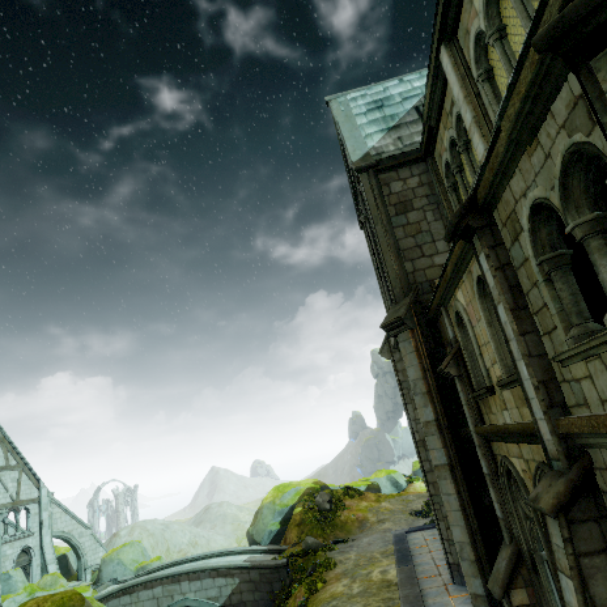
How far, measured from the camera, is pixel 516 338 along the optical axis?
5969mm

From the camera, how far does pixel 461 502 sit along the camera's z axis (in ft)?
35.8

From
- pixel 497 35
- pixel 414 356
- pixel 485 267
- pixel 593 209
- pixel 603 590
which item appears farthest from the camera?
pixel 414 356

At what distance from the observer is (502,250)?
6.38m

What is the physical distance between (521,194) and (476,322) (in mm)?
3868

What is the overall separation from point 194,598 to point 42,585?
8.74 meters

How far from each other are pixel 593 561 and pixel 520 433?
223 centimetres

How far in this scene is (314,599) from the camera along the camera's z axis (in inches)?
664

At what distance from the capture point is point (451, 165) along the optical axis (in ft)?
41.0

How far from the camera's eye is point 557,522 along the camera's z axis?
5.24 metres

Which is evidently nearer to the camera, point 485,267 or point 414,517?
point 485,267

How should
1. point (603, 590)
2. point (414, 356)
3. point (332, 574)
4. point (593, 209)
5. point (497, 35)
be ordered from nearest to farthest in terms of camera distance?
point (593, 209) < point (603, 590) < point (497, 35) < point (414, 356) < point (332, 574)

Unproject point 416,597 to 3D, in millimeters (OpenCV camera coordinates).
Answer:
(3678, 9545, 13009)

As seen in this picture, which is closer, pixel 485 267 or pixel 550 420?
pixel 550 420

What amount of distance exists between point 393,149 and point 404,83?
4.44m

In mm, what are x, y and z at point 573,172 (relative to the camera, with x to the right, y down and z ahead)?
(2821, -1353, 4477)

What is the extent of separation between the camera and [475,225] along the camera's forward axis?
21.4 feet

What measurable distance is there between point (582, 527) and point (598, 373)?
2059 millimetres

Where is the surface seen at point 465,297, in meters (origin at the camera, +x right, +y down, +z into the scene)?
(3.57, -0.10, 9.28)

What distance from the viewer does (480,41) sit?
30.1 feet

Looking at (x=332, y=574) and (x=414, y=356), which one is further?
(x=332, y=574)

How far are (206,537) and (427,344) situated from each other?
62.7 m

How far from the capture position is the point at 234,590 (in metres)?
21.7
